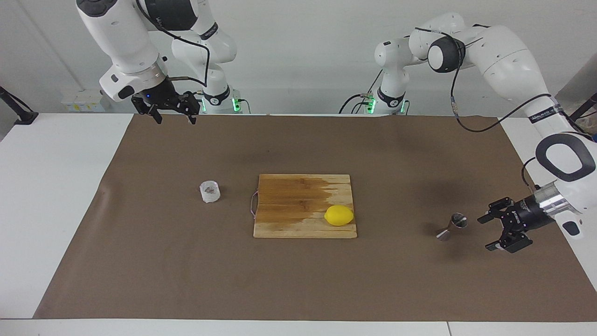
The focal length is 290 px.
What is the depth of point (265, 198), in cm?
98.2
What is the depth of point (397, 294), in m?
0.82
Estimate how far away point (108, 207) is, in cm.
96.4
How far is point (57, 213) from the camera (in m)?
0.95
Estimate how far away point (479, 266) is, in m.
0.87
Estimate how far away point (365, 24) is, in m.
1.56
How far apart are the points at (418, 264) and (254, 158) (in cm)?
66.8
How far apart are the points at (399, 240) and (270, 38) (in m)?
1.29
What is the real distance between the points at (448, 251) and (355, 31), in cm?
125.6
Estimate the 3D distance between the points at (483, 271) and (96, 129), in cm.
150.3
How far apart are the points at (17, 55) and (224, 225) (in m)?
1.83
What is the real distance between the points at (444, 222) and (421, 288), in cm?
24.1
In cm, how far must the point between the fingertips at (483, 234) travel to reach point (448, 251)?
12.6
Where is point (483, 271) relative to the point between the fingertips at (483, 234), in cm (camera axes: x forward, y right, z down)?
5.6, 3.7, 12.4
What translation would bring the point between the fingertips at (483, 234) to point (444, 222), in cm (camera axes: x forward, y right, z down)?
13.8, -3.9, -0.7
